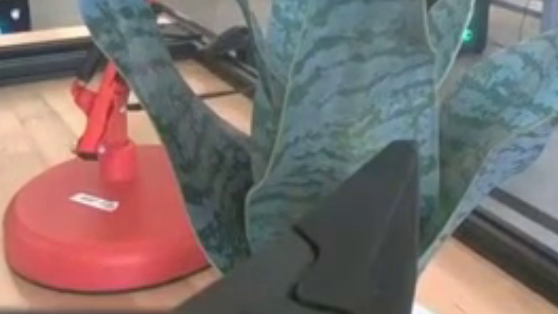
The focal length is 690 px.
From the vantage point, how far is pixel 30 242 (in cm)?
44.5

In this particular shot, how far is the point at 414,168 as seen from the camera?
9.7 centimetres

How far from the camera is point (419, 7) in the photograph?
0.131 metres

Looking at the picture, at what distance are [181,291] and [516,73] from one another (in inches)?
10.12

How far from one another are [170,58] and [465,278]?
0.863 ft

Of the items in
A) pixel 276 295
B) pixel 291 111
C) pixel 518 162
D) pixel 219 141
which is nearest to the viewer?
pixel 276 295

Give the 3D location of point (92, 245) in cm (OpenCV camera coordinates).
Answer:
(-10.2, 4.8, 43.3)

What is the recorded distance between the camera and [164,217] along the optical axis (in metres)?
0.456

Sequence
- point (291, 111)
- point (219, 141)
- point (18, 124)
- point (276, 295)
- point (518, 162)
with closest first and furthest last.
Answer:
point (276, 295) < point (291, 111) < point (518, 162) < point (219, 141) < point (18, 124)

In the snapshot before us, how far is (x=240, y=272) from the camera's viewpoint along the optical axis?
0.068 meters

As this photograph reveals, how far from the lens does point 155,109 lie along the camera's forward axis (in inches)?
8.91

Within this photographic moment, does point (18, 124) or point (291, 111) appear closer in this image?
point (291, 111)

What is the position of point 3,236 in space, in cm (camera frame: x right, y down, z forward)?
(-17.0, 4.8, 49.5)

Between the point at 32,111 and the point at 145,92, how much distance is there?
49.8 cm

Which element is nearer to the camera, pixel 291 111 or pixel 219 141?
pixel 291 111

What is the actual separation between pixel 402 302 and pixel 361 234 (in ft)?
0.065

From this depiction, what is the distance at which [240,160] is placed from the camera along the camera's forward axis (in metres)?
0.245

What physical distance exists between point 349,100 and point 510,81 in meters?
0.107

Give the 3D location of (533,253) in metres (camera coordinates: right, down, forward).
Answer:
(0.159, 0.062, 0.421)

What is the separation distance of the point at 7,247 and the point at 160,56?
274 mm

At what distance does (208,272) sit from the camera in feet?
1.462

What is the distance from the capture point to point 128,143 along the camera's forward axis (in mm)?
494

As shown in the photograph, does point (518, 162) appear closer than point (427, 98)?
No
